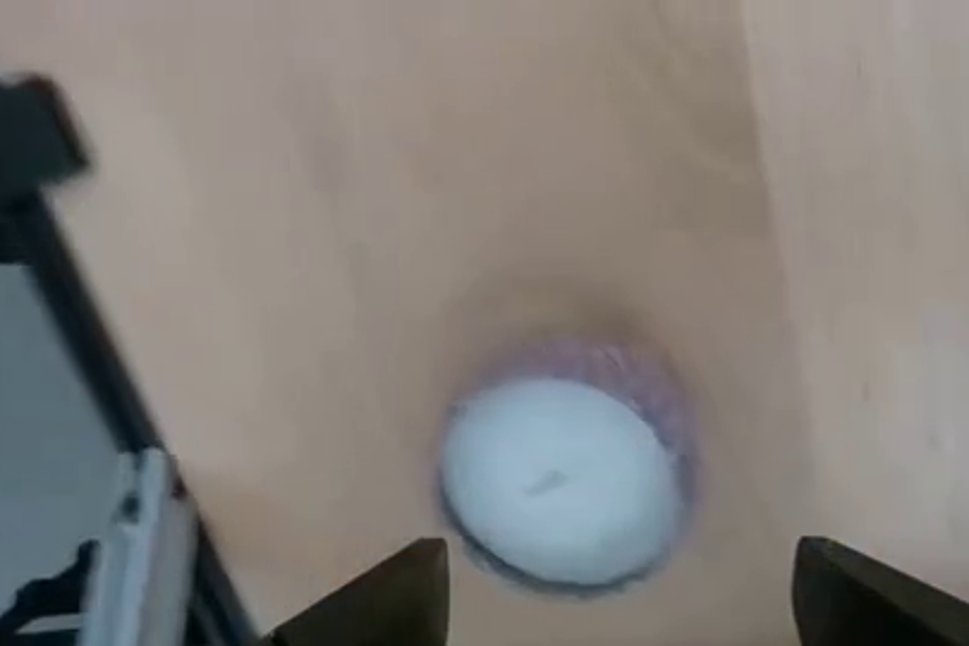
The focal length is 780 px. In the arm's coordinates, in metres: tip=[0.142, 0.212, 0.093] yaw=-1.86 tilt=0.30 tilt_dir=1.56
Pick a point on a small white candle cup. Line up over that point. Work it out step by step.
Small white candle cup: pixel (563, 467)
Where the gripper would land: (694, 351)
Error right in the image ≈ -0.025 m
Error up in the image ≈ -0.019 m
Image right, in the arm's axes = (cos(yaw), sin(yaw)) = (cos(-1.86), sin(-1.86)) = (-0.285, -0.958)
Image up, in the arm's axes = (-sin(yaw), cos(yaw)) = (0.958, -0.285)
Move = error right × image right + error up × image up = -0.025 × (-0.285, -0.958) + (-0.019) × (0.958, -0.285) = (-0.011, 0.029) m
Goal = tip + move = (0.142, 0.212) + (-0.011, 0.029) = (0.131, 0.241) m
Distance to move = √((-0.011)² + 0.029²) = 0.031 m
Lined up to begin with (within 0.02 m)? 0.031 ≥ 0.02, so no
